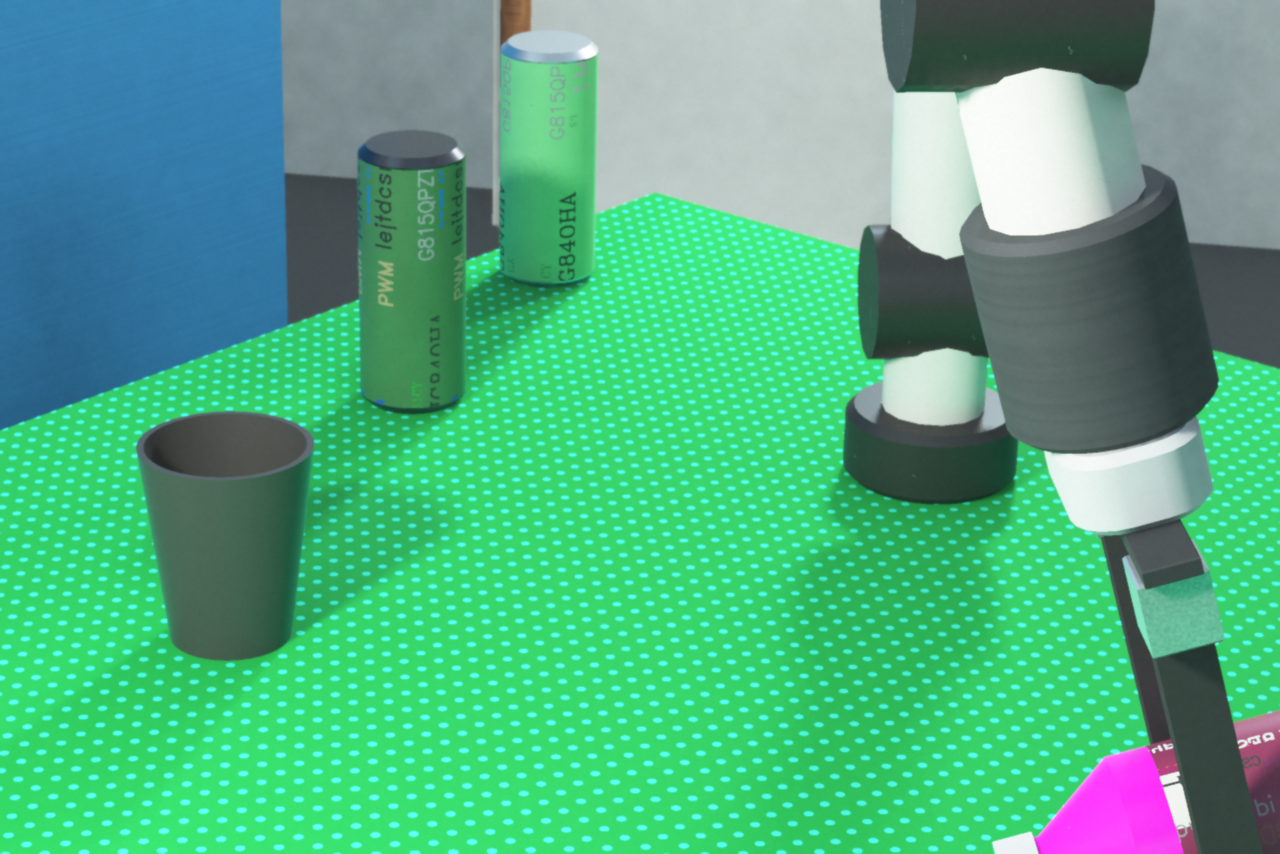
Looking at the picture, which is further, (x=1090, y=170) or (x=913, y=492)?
(x=913, y=492)

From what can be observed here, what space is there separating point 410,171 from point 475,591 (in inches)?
9.46

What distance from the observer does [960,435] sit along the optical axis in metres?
1.51

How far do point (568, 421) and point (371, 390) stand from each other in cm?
10.0

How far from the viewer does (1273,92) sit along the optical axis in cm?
458.7

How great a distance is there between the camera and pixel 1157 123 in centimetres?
463.3

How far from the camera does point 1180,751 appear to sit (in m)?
0.99

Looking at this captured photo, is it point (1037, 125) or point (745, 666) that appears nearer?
point (1037, 125)

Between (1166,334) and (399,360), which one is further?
(399,360)

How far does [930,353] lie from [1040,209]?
1.848ft

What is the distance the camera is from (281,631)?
1368mm

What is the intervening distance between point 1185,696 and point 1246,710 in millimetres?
364

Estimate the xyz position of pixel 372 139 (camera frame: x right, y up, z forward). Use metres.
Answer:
(-0.131, 0.141, 1.589)

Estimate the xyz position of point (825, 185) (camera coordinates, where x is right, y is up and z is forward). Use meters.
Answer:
(0.164, 0.214, 2.868)

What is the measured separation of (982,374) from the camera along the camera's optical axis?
5.015 feet

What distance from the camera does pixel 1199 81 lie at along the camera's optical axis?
4600 mm

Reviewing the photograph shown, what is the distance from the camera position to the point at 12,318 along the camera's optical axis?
6.616 feet
